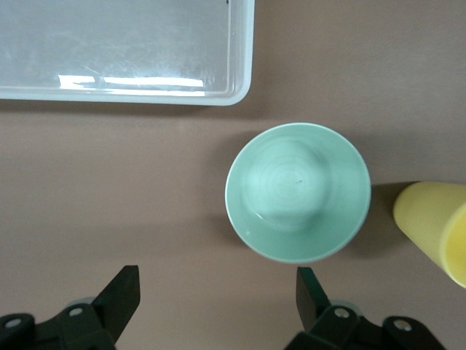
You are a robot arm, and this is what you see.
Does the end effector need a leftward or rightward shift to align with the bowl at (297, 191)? Relative to my fingers, the bowl at (297, 191) is on my right.
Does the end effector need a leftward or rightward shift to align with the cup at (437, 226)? Relative to my fingers, the cup at (437, 226) is on my right.
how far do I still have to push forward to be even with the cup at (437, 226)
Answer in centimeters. The gripper's remaining advance to be level with the cup at (437, 226) is 4.9 cm.
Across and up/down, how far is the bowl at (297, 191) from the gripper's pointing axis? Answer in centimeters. To line the gripper up with the bowl at (297, 191) in its own frame, it should move 7.2 cm to the right and 3.8 cm up.
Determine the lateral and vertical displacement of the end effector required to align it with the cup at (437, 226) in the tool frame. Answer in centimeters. The sideways and vertical offset from the gripper's axis to the cup at (437, 226) is 16.3 cm to the right and 2.2 cm up.
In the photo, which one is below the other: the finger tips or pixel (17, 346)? Pixel (17, 346) appears below the finger tips in the photo.
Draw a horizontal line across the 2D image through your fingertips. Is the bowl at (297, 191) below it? No.
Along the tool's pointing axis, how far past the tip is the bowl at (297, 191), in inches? Only counting the approach direction, the bowl at (297, 191) is forward of the fingertip plane by 4.8 in.
